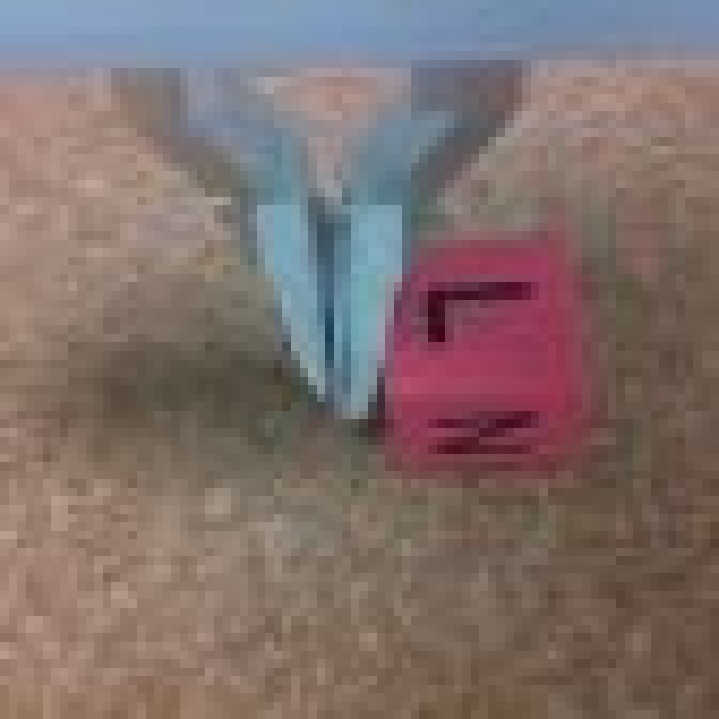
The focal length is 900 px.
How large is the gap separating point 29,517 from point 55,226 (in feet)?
0.255

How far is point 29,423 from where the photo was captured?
7.82 inches

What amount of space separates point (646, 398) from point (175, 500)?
102 mm

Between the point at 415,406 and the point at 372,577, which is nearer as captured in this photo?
the point at 372,577

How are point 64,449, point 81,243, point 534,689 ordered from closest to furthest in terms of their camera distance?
1. point 534,689
2. point 64,449
3. point 81,243

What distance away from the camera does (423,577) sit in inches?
6.92

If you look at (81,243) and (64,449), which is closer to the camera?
(64,449)

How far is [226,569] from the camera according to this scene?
0.179 metres

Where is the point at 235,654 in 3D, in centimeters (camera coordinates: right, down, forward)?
(-2.5, 5.6, 17.1)

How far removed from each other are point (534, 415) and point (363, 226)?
7.8 centimetres

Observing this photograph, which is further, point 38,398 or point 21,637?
point 38,398

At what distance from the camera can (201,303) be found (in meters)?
0.212

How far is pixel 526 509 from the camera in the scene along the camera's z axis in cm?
18.1

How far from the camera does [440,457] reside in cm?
18.0

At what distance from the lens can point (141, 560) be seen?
18.1cm

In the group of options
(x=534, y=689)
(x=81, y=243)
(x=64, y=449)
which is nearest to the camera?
(x=534, y=689)

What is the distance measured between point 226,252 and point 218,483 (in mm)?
61

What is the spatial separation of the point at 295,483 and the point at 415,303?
0.075m

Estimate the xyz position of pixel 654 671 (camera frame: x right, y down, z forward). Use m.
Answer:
(0.052, 0.056, 0.164)

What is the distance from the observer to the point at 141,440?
7.67 inches

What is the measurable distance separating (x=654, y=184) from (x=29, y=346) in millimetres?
154

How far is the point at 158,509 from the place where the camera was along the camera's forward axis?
18.6 centimetres

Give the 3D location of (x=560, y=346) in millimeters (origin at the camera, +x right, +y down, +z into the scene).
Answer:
(50, -4, 237)
